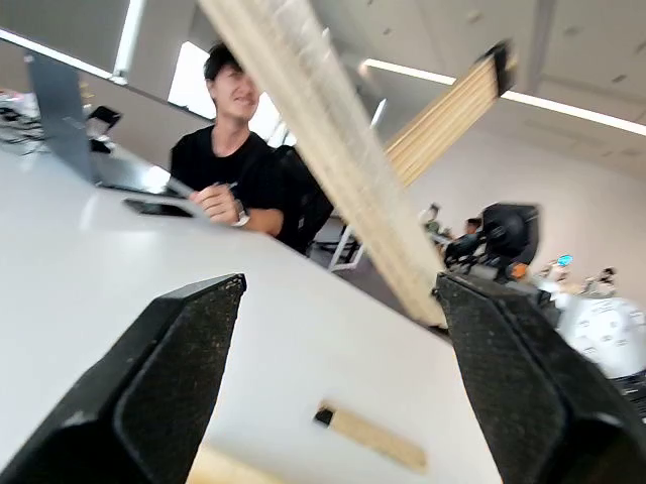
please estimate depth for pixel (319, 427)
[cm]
Measured from the camera, pixel (319, 427) is 32.4 cm away.
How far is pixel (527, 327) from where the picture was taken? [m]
From where the picture was taken, pixel (527, 327) is about 0.061 m away.
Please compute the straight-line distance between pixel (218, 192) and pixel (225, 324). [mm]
A straight line from pixel (218, 192) to pixel (225, 324) would be 707 mm long.
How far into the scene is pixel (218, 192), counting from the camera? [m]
From where the picture was taken, pixel (218, 192) is about 0.729 m away.
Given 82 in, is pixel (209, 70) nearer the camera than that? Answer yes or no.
Yes.
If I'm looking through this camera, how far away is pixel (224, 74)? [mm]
The depth of pixel (224, 74) is 861 mm.
